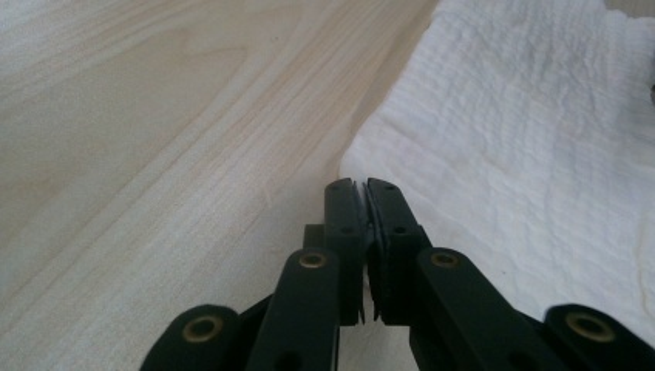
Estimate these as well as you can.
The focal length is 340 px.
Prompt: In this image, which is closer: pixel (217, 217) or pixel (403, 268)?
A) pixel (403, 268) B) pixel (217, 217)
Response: A

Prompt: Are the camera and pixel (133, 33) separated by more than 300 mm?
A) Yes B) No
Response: B

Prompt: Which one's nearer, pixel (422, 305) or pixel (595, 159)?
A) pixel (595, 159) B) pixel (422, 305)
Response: B

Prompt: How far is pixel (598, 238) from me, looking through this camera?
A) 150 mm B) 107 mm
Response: A

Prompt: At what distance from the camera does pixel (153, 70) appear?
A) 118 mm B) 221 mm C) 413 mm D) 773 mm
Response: A

